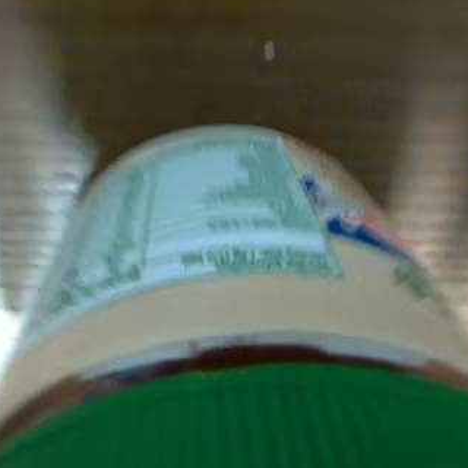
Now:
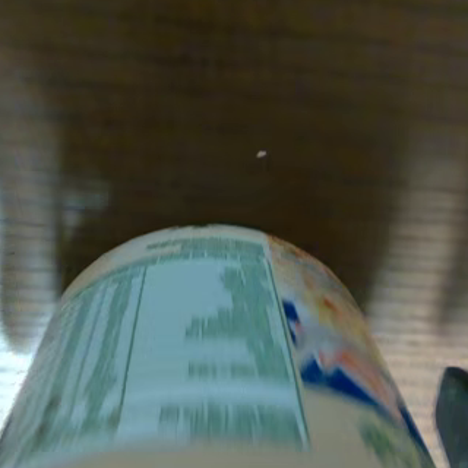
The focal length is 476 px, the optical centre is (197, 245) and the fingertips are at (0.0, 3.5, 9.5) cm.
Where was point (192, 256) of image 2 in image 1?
[204, 148]
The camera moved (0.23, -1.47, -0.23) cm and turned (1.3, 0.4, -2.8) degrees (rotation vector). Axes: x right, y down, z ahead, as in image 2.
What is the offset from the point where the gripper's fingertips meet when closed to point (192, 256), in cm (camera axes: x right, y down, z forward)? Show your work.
In image 1: (204, 148)
Lens distortion: small
Corrected for the turn = (204, 148) rotated by (-1.3, -0.4, 2.8) degrees = (205, 160)
Parallax in y = 160 - 256 = -96 px
Pixels from centre = 160 - 245 = -85 px
Depth = (focal length × move down - pixels from centre × move ahead) / parallax = (476 × (-1.47) - (-85) × (-0.23)) / (-96) = (-699.72 - 19.55) / (-96) = -719.27 / (-96) = 7.5 cm
Right of the camera = (x - centre x) × depth / focal length = (192 - 197) × 7.5 / 476 = -0.1 cm
Down from the camera = (y - centre y) × depth / focal length = (256 - 245) × 7.5 / 476 = 0.2 cm
From the fingertips = (right, down, depth) - fingertips = (-0.1, 0.2, 7.5) - (0.0, 3.5, 9.5) = (-0.1, -3.3, -2.0) cm
Between the fingers? no
